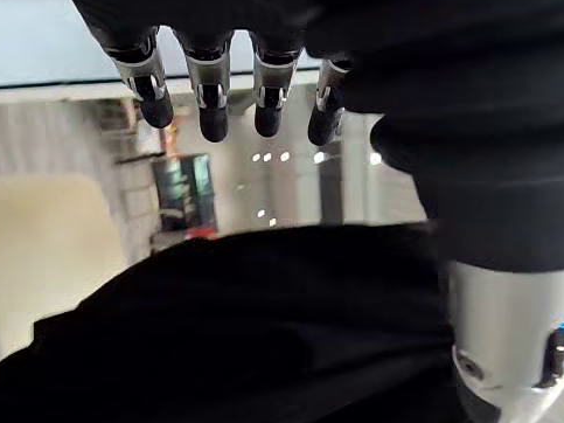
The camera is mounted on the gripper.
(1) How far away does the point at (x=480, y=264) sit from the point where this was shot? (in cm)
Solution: 6.9 centimetres
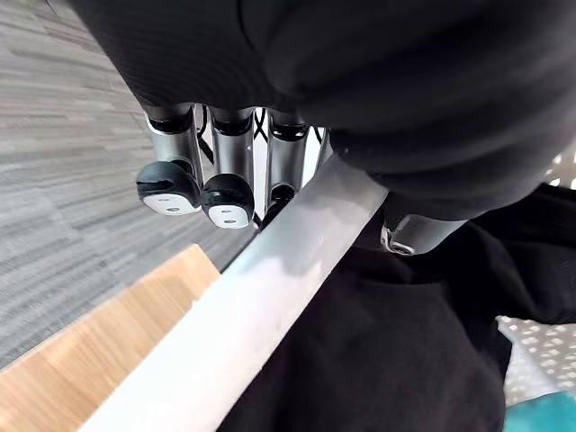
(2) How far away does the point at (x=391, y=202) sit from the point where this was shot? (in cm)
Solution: 9.7 centimetres
